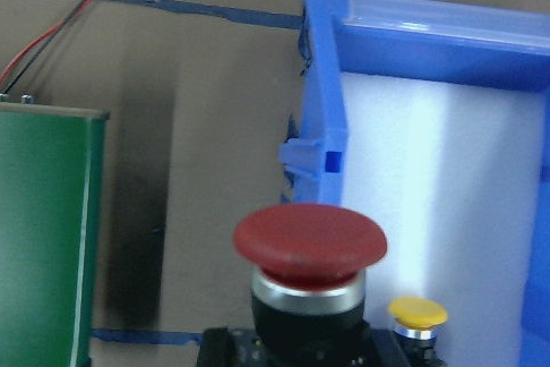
With view-space z negative in front of the camera, would the yellow-capped button at column 420, row 314 or the red button at column 309, row 246 have a z of smaller magnitude? Answer the red button at column 309, row 246 or the yellow-capped button at column 420, row 314. Format: JSON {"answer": "the red button"}
Which of the yellow-capped button at column 420, row 314 or the red button at column 309, row 246 could the wrist camera touch with a shorter straight move? Format: JSON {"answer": "the red button"}
Scanning the image like a line of English text, which would you come to first, the yellow-capped button at column 420, row 314 or the red button at column 309, row 246? Format: JSON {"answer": "the red button"}
Someone named the side of the yellow-capped button at column 420, row 314 that the red button at column 309, row 246 is on and got it right. Which side did they name, right or left? Format: JSON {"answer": "left"}
